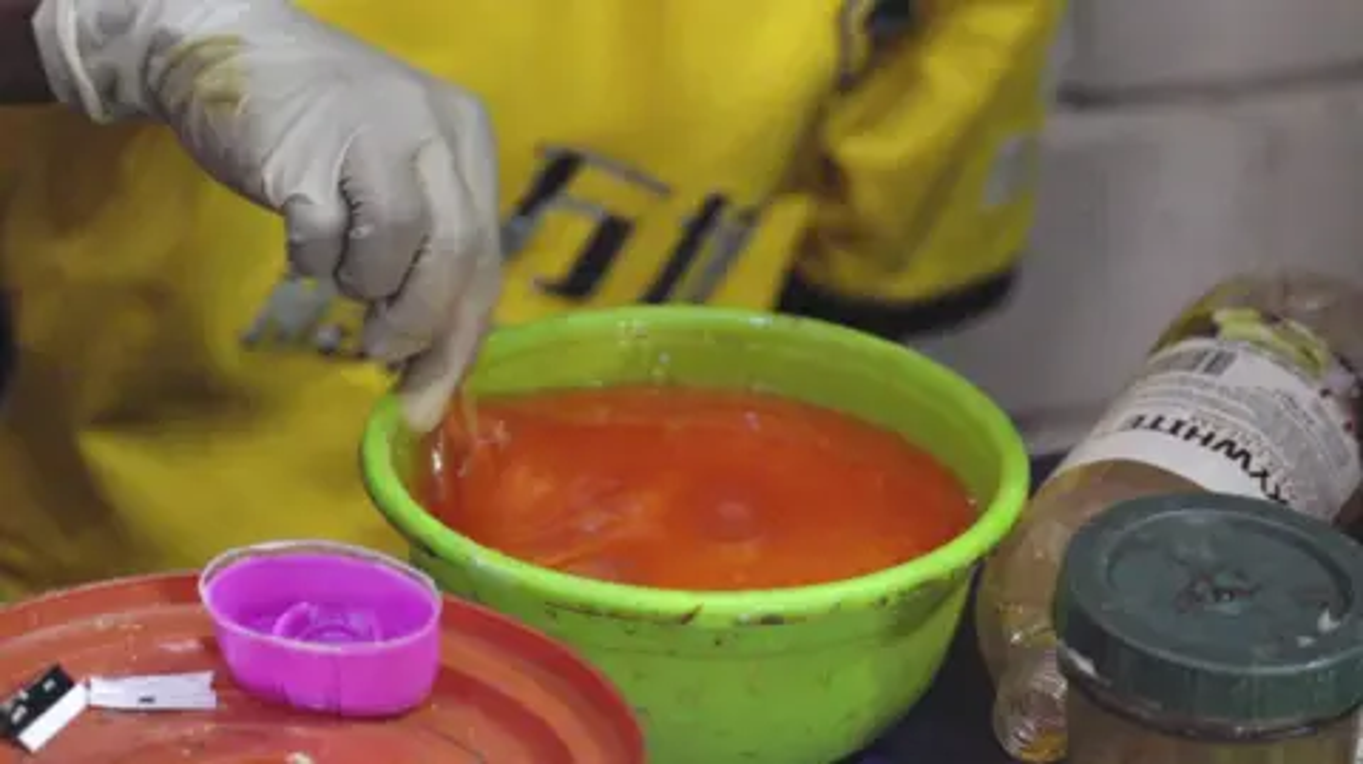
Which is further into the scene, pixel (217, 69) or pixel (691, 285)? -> Farther: pixel (691, 285)
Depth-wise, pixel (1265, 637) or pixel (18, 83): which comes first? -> It's pixel (1265, 637).
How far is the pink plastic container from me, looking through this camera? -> Around 114.9 centimetres.
